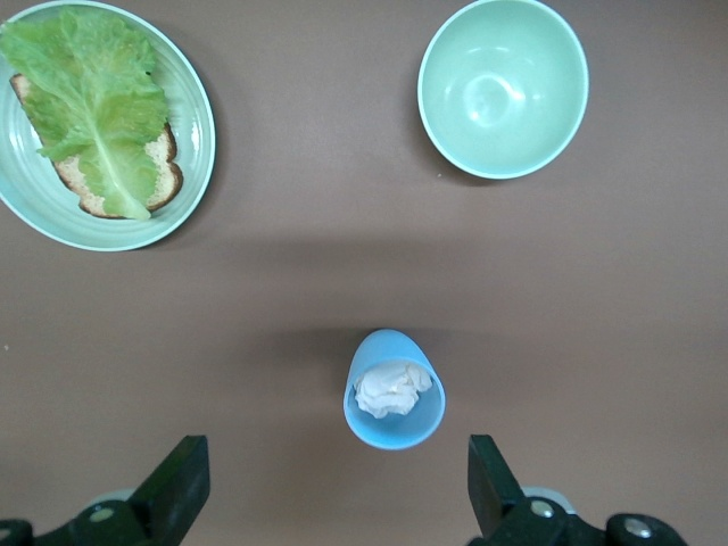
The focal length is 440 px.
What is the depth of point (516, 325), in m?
0.44
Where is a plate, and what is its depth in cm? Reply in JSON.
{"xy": [34, 192], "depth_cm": 38.2}
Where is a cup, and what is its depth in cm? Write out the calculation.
Location: (395, 431)
Edges: (383, 448), (409, 338)
Span in the image = √((409 − 383)² + (448 − 338)²) = 113 px
True span ≈ 9.3 cm
Depth = focal length × true span / span in the image = 440 × 9.3 / 113 = 36.2 cm
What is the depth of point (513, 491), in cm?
11.4
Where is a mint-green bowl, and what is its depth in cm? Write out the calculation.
Location: (504, 73)
Edges: (418, 89), (587, 89)
Span in the image = 587 − 418 = 169 px
True span ≈ 13.4 cm
Depth = focal length × true span / span in the image = 440 × 13.4 / 169 = 34.9 cm
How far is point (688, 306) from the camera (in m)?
0.44
